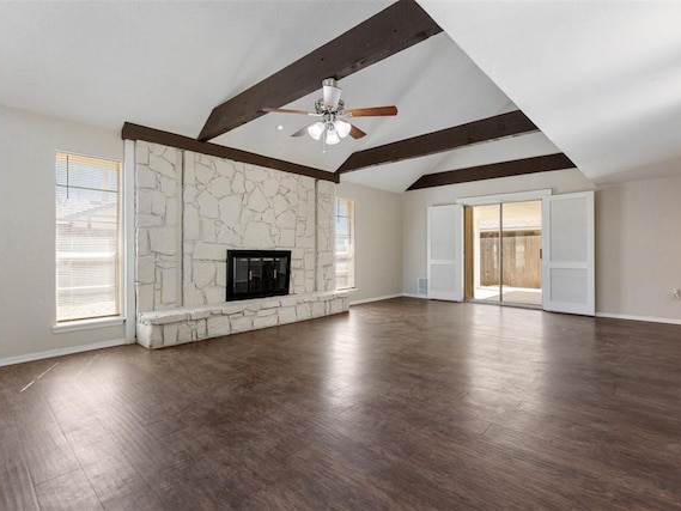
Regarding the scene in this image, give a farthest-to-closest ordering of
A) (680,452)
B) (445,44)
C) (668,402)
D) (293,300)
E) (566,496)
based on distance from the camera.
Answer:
1. (293,300)
2. (445,44)
3. (668,402)
4. (680,452)
5. (566,496)

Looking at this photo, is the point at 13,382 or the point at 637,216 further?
the point at 637,216

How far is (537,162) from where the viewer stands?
22.9 feet

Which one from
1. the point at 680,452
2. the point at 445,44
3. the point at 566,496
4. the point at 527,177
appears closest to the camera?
the point at 566,496

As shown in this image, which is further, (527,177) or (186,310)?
(527,177)

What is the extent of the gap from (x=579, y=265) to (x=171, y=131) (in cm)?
708

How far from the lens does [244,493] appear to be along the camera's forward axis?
1695 mm

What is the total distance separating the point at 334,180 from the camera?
718 centimetres

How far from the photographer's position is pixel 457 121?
5.90 meters

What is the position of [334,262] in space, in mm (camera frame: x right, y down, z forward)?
(-132, 149, 7210)

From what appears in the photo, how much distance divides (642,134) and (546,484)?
12.4ft

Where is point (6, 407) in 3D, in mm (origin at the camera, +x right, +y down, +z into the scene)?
(-2554, 1162, 2610)

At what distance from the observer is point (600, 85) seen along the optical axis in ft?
8.84

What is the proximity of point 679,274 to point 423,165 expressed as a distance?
486 cm

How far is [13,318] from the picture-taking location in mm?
3619

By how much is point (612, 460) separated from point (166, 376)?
11.2ft

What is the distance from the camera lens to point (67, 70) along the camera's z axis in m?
3.44

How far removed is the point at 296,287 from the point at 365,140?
2969mm

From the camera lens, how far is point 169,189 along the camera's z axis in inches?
184

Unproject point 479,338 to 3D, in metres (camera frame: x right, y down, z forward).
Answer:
(1.87, 1.11, 4.76)

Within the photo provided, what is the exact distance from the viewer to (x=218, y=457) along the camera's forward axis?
2.00 meters

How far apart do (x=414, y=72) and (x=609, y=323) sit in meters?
5.04

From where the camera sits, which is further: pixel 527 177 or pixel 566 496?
pixel 527 177
